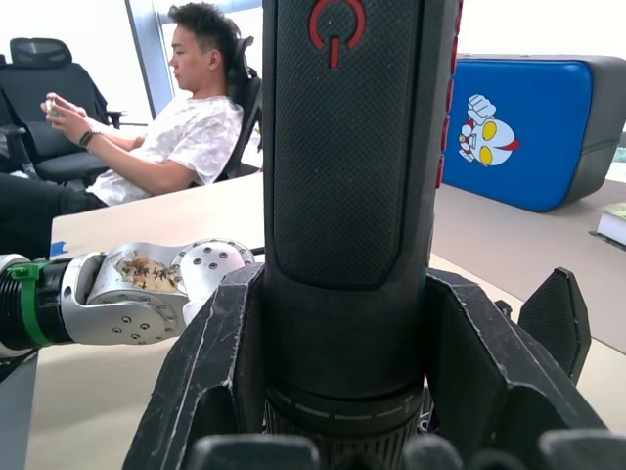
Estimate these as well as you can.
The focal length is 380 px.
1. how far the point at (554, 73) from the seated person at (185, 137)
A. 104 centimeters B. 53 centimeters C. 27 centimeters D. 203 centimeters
A. 104 centimeters
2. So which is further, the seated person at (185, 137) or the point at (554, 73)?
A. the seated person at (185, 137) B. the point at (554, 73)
A. the seated person at (185, 137)
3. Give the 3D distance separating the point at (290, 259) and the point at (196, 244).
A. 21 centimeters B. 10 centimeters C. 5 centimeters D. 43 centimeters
A. 21 centimeters
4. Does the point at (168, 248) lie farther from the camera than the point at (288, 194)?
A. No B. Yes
B. Yes
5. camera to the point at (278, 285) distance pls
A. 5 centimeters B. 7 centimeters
B. 7 centimeters
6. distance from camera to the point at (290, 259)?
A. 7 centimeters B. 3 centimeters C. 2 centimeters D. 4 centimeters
A. 7 centimeters
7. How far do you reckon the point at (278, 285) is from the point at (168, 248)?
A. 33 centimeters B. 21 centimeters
B. 21 centimeters
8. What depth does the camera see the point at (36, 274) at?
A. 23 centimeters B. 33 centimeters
A. 23 centimeters
